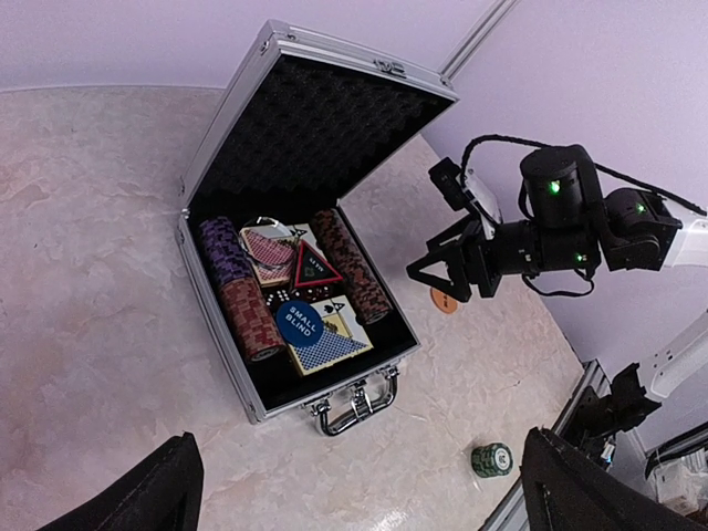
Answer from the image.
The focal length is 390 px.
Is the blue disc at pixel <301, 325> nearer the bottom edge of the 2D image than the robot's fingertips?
No.
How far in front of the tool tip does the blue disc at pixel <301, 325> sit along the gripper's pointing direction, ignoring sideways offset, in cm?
Estimated 23.6cm.
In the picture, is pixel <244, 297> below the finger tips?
No.
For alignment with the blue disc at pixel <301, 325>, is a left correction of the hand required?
Yes
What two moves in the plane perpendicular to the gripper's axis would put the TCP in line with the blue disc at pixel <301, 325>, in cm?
Shift 5.0cm to the left and 12.0cm down.
